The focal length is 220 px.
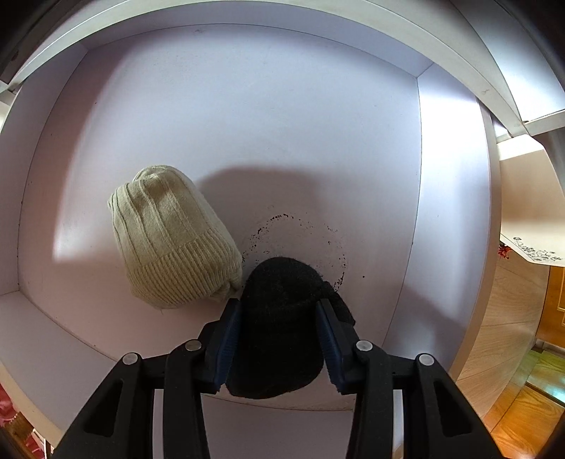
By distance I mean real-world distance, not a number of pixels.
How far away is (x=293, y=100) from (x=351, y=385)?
0.665ft

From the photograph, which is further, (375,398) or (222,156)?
(222,156)

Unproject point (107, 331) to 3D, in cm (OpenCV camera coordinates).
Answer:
(-17.2, 8.9, 15.8)

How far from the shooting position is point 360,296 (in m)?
0.17

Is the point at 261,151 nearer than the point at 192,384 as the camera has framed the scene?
No

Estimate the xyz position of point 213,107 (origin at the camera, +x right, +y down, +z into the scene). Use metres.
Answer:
(-0.054, -0.118, 0.154)

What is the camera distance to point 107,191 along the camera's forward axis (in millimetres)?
152

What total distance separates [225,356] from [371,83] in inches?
10.35

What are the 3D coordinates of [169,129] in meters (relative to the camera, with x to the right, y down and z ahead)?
(-0.092, -0.099, 0.151)

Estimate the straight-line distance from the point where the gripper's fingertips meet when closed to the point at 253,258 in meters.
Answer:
0.04

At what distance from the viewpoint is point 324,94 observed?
162 millimetres

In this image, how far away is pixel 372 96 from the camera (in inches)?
6.56

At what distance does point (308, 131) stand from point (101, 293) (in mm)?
243

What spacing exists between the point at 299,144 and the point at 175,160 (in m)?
0.10

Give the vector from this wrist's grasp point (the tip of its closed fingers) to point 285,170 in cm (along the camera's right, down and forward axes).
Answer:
(0.6, -9.4, 3.2)

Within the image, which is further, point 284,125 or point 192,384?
point 284,125

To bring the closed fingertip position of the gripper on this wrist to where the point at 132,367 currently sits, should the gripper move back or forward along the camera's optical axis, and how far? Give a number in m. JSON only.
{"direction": "back", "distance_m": 0.074}

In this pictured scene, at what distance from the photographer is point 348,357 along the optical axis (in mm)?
69

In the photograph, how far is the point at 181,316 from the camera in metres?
0.16

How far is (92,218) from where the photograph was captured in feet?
0.50

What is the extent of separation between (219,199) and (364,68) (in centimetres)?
21.3

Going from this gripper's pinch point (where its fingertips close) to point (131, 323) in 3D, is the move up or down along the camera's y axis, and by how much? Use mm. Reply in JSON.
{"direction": "down", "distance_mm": 36}

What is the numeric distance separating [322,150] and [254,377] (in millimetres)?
171

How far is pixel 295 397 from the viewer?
0.529 feet

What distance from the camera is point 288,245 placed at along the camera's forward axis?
16.2 cm
